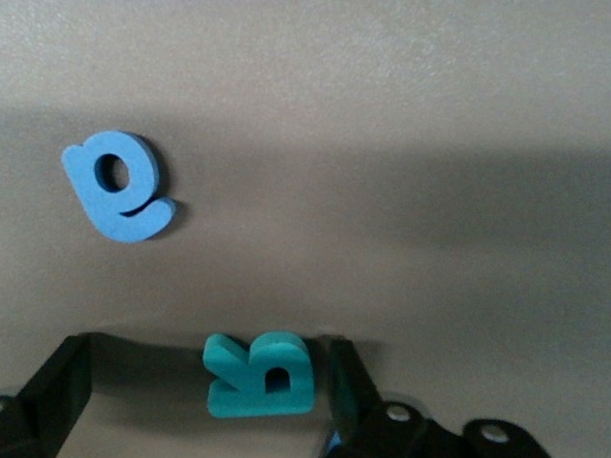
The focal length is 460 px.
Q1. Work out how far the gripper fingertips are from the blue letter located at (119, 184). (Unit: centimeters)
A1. 7.5

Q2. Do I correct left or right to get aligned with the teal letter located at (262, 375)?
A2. right

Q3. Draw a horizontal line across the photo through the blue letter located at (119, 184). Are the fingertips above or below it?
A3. below

